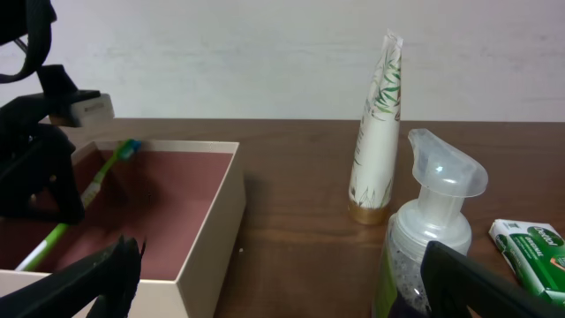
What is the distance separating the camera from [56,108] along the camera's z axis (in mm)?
234

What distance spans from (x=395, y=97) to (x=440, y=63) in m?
0.346

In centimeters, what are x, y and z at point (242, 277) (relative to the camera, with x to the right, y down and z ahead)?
(-3.7, 11.9, 28.4)

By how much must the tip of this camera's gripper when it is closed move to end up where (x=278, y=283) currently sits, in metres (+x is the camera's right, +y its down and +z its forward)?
(-0.001, 0.088, 0.182)

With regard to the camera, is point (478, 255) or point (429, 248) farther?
point (478, 255)

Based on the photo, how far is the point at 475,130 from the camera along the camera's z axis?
0.547m

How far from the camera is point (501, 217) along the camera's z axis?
34.4cm

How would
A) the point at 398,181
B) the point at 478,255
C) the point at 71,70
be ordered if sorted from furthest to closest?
the point at 71,70
the point at 398,181
the point at 478,255

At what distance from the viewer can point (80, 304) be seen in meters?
0.068

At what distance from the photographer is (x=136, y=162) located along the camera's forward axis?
0.359m

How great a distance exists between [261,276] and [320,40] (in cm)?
42.3

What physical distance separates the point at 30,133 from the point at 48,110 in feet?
0.095

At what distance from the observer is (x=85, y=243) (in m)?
0.326

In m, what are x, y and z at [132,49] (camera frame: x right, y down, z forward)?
(-0.295, -0.218, 0.570)

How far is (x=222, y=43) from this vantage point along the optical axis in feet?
1.791

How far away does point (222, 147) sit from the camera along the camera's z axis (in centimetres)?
33.2

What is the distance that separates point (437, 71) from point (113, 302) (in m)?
0.604

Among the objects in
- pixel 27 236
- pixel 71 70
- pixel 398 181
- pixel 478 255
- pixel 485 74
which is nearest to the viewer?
pixel 27 236

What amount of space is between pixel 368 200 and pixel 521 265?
0.147m

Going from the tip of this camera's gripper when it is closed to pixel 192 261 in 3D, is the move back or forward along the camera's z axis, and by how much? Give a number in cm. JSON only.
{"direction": "forward", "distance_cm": 10.7}

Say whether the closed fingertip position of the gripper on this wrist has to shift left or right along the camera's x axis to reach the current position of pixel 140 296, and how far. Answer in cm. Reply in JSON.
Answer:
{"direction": "left", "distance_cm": 9.4}

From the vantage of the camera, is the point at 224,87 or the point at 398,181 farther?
the point at 224,87

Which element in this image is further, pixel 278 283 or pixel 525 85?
pixel 525 85

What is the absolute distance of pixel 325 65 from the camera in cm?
54.9

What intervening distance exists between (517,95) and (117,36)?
0.785 metres

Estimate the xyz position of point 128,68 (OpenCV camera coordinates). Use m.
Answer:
(-0.315, -0.186, 0.592)

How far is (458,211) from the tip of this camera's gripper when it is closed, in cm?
11.3
